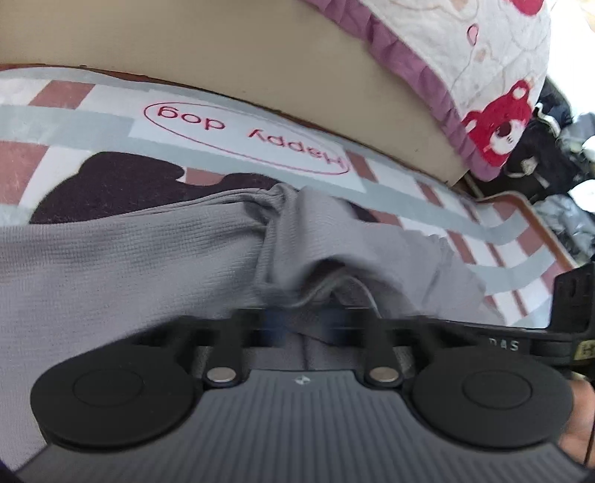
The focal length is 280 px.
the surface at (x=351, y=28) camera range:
0.300 metres
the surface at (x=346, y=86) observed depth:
0.381 metres
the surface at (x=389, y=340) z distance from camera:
0.078 metres
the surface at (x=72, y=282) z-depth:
0.120 metres
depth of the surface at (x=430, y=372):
0.058 metres
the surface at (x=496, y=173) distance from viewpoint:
0.561 metres
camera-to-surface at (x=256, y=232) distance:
0.192 metres
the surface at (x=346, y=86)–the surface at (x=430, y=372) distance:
0.415 metres
